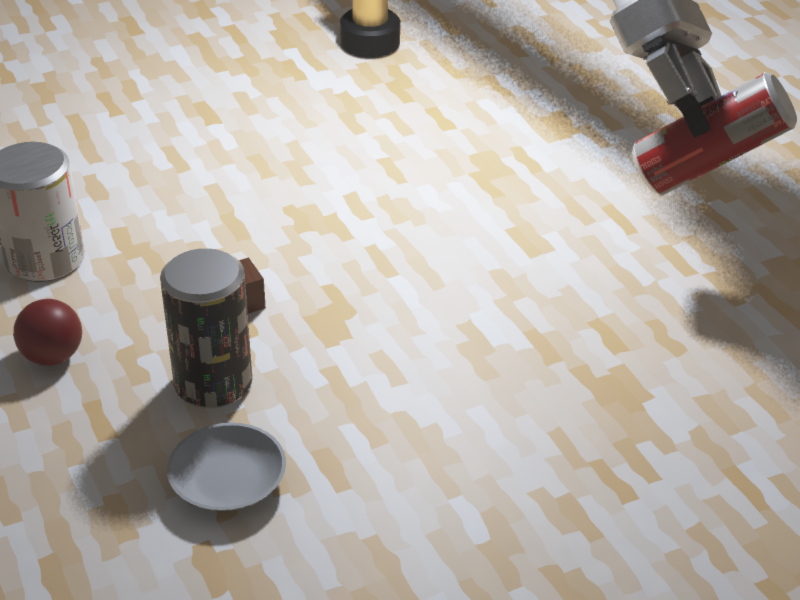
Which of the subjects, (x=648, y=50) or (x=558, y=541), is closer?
(x=558, y=541)

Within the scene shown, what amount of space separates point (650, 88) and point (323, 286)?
1.655 ft

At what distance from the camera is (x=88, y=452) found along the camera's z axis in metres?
1.065

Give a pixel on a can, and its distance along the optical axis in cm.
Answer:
(725,139), 112.3 cm

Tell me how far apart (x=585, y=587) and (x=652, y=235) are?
0.439 metres

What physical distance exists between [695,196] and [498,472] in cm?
43.9

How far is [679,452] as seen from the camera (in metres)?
1.074

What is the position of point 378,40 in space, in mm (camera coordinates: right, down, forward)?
(-25, -298, 1533)

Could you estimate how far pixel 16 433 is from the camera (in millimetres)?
1079

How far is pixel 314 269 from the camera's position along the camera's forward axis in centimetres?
124.8

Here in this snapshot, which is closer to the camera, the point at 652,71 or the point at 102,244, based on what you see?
the point at 652,71

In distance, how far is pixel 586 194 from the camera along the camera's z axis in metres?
1.348

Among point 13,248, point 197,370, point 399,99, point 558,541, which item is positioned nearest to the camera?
point 558,541

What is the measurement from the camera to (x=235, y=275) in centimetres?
104.6

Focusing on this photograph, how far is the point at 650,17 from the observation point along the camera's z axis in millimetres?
1115

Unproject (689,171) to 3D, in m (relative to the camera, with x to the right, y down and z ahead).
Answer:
(0.249, -0.111, 1.148)

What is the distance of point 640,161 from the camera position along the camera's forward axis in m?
1.158

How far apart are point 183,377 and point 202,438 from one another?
2.26 inches

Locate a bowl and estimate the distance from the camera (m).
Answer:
(226, 466), 1.050 m
